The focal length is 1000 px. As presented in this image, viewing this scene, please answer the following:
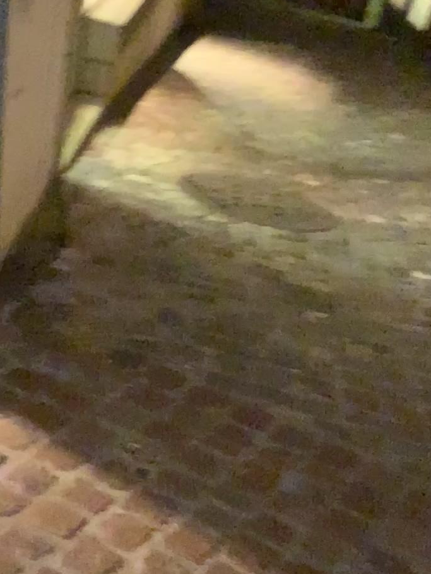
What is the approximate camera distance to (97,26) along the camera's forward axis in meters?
4.77

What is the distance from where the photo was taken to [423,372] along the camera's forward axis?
9.32 feet

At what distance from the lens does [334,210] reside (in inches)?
169

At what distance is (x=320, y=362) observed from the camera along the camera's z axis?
2.73 metres

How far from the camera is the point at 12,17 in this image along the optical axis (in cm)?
256

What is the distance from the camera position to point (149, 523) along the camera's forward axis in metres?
1.90

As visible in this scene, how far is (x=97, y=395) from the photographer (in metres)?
2.28

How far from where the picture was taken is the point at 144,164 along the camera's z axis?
14.2 ft

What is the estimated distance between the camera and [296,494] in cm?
210
